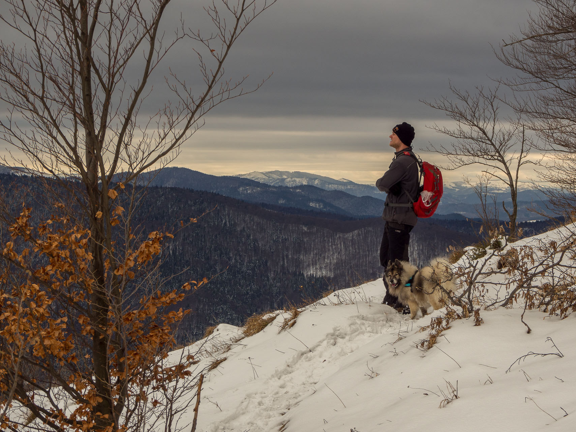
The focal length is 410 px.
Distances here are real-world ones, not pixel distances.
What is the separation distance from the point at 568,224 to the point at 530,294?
283 inches

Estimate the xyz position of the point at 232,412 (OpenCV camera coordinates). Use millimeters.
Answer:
(-650, 2329, 4897)

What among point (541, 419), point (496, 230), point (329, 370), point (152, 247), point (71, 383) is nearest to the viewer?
point (541, 419)

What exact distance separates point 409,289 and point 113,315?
14.7 ft

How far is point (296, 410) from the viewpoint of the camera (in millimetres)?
4562

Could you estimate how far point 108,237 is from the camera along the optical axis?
3.53m

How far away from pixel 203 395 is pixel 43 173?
372 centimetres

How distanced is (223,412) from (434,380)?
261 cm

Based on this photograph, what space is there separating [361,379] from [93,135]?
3.59m

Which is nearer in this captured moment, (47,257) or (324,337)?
(47,257)

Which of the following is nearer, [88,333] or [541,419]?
[541,419]

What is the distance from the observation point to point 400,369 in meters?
4.16

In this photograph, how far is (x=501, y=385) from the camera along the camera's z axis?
3.12 metres

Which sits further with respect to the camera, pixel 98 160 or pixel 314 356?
pixel 314 356

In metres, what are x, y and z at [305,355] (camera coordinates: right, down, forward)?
(0.25, 1.97, 5.80)

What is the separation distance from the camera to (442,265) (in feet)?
21.0

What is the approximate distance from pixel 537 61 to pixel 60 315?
14.6 meters

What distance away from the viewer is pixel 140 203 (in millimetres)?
3995

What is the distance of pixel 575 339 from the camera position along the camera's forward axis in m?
3.45

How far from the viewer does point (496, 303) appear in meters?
5.41

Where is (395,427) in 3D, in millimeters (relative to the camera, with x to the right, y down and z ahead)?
(819, 1610, 3110)

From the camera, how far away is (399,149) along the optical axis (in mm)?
6183

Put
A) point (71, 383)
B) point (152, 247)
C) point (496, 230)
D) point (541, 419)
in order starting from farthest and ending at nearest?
point (496, 230), point (71, 383), point (152, 247), point (541, 419)
